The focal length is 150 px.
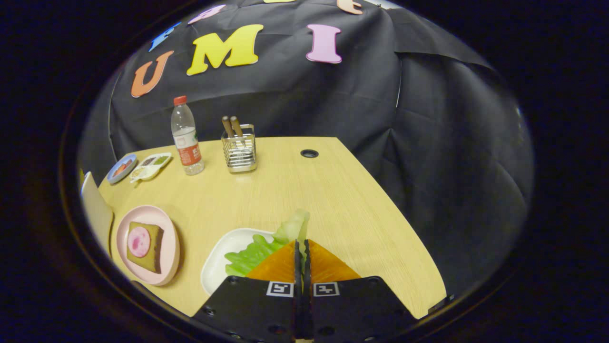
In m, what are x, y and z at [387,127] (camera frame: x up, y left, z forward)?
(0.292, -0.429, 0.715)

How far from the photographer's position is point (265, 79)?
530mm

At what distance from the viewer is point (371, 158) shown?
32.08 inches

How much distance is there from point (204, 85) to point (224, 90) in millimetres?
122

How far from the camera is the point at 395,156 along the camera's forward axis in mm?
702

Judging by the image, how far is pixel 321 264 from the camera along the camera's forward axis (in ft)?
0.307

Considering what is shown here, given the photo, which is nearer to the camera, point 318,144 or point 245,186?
point 245,186

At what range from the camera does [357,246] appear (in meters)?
0.215

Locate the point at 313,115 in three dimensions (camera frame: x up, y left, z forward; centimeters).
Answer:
(32.7, -2.4, 68.7)

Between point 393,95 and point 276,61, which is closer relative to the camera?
point 276,61

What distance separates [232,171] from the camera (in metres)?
0.357

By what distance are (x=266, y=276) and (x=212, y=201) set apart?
26.3 centimetres

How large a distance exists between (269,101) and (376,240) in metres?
0.700

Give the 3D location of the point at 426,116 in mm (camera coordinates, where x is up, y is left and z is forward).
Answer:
(291, -519, 474)

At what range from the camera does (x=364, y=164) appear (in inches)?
33.25

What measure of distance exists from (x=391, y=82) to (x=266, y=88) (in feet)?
2.072

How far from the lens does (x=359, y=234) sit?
239 millimetres

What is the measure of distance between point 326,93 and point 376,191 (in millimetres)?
564

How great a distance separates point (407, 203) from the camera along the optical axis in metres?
0.644

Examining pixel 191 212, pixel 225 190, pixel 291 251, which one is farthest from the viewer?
pixel 225 190

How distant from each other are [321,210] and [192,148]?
0.355 metres

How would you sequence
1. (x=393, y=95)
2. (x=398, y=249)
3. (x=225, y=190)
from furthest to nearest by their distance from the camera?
(x=393, y=95), (x=225, y=190), (x=398, y=249)

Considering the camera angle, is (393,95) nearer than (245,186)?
No
